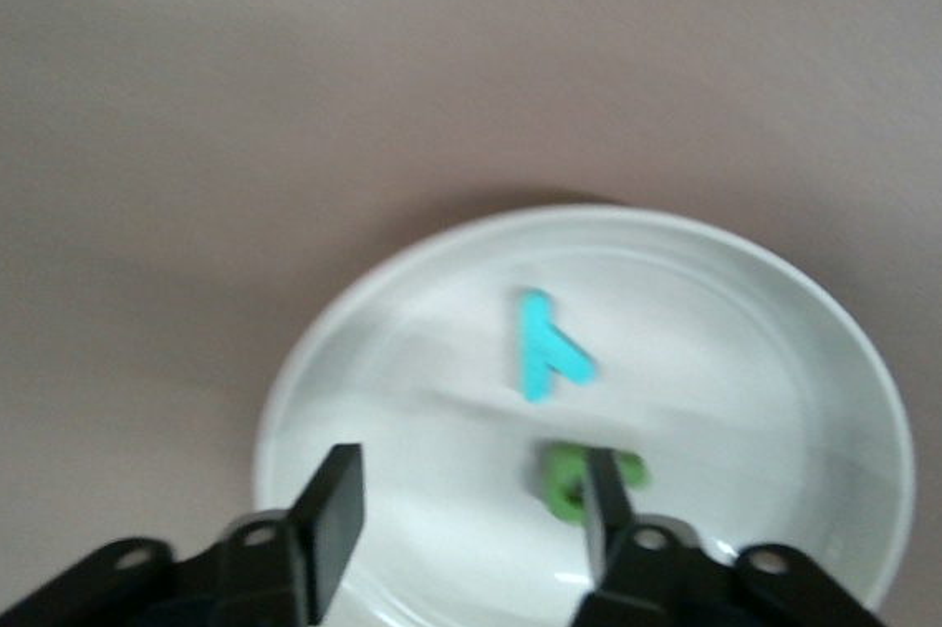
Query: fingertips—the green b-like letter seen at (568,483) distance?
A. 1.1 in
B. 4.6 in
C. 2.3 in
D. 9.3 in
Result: C
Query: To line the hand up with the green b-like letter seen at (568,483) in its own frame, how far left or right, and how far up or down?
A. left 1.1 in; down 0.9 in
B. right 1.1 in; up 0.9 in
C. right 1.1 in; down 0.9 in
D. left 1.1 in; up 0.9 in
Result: C
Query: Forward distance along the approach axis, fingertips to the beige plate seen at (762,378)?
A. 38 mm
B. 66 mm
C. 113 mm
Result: A
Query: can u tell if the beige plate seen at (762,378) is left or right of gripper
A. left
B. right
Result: B
